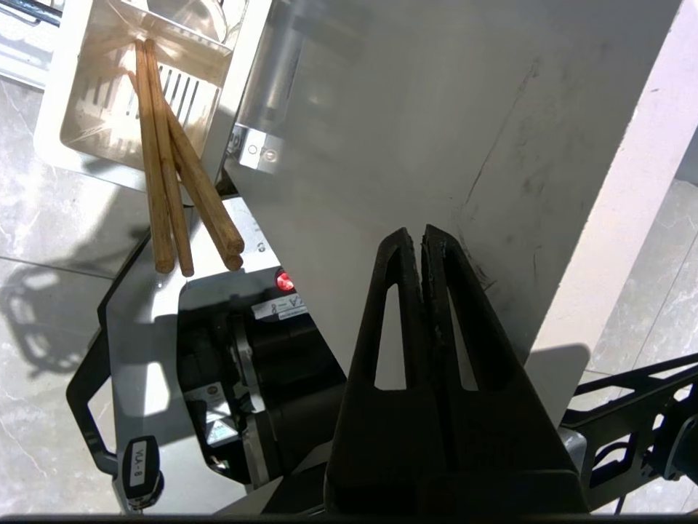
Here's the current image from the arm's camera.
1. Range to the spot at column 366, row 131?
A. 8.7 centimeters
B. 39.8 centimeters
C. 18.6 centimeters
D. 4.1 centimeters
C
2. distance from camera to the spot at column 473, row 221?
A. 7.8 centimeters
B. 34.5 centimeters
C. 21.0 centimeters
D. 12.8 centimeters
D
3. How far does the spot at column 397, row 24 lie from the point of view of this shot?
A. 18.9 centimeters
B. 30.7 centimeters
A
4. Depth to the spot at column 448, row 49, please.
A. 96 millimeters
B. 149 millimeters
B
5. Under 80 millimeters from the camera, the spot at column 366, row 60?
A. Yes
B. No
B
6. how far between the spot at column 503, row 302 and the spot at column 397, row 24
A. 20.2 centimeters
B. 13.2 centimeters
B
